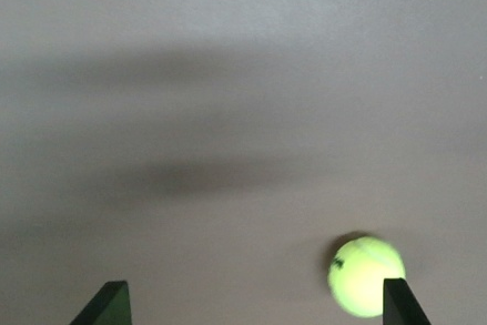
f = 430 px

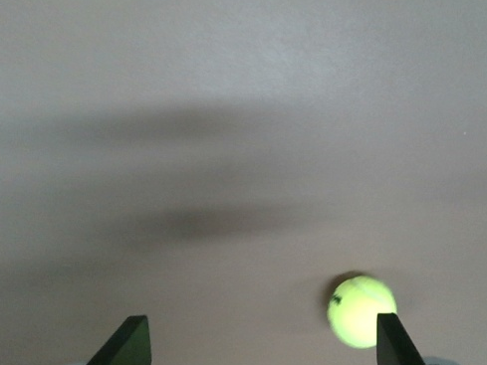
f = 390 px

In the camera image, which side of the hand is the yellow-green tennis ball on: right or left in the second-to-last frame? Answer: right
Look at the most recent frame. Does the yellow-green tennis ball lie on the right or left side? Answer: right
